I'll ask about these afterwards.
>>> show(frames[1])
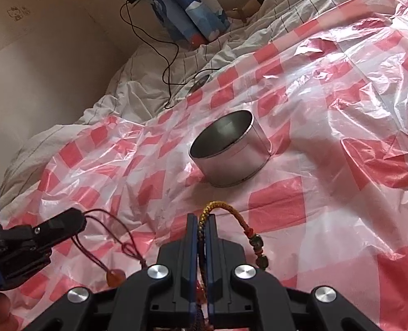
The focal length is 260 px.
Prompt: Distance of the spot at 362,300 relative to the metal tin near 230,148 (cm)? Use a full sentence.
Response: The metal tin near 230,148 and the spot at 362,300 are 20.7 cm apart.

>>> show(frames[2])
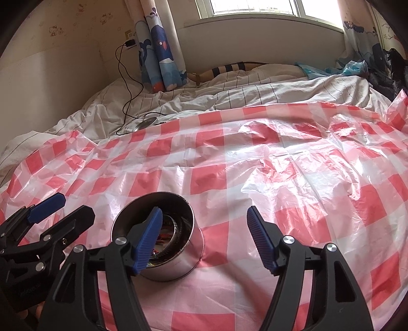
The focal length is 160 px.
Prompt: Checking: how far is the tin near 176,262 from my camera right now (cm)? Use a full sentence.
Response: From the lens, the tin near 176,262 is about 12.0 cm away.

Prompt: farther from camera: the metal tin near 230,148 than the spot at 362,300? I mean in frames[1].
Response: yes

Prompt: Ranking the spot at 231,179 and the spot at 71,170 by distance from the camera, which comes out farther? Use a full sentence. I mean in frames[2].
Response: Of the pair the spot at 231,179 and the spot at 71,170, the one farther out is the spot at 71,170.

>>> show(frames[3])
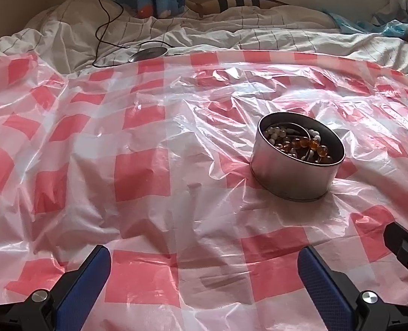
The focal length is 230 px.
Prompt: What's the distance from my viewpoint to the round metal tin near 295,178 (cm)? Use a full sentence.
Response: The distance from the camera to the round metal tin near 295,178 comes out to 20.6 cm.

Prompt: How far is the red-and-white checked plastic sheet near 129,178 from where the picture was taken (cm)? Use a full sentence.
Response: In this image, the depth of the red-and-white checked plastic sheet near 129,178 is roughly 21.8 cm.

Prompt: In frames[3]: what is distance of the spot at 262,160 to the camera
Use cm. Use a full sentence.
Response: Seen from the camera, the spot at 262,160 lies at a depth of 22.4 cm.

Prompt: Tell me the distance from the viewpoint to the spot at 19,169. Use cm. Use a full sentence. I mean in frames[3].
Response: The distance from the camera to the spot at 19,169 is 22.0 cm.

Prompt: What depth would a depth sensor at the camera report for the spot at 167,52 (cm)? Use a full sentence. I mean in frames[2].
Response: The spot at 167,52 has a depth from the camera of 60.7 cm.

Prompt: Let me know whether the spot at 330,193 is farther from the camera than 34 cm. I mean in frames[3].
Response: no

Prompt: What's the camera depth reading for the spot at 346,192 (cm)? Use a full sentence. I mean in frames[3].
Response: The estimated depth of the spot at 346,192 from the camera is 21.8 cm.

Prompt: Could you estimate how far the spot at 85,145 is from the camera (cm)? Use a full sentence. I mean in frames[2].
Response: In camera coordinates, the spot at 85,145 has a depth of 44.7 cm.

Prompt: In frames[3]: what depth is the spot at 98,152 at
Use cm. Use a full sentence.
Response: The estimated depth of the spot at 98,152 from the camera is 24.0 cm.

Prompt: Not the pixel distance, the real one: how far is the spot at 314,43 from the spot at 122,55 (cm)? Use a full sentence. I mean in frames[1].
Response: The distance separating the spot at 314,43 and the spot at 122,55 is roughly 113.2 cm.

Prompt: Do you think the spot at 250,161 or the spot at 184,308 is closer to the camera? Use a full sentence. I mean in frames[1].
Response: Looking at the spot at 250,161 and the spot at 184,308, what sits nearer the lens is the spot at 184,308.

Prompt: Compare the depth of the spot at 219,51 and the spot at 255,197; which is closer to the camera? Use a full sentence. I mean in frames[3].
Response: Of the spot at 219,51 and the spot at 255,197, the lower depth value goes to the spot at 255,197.

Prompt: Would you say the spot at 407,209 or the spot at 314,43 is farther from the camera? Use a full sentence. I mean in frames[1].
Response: Of the pair the spot at 407,209 and the spot at 314,43, the one farther out is the spot at 314,43.

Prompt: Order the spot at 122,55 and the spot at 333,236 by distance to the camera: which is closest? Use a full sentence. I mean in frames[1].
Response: Between the spot at 122,55 and the spot at 333,236, the one closer to the camera is the spot at 333,236.

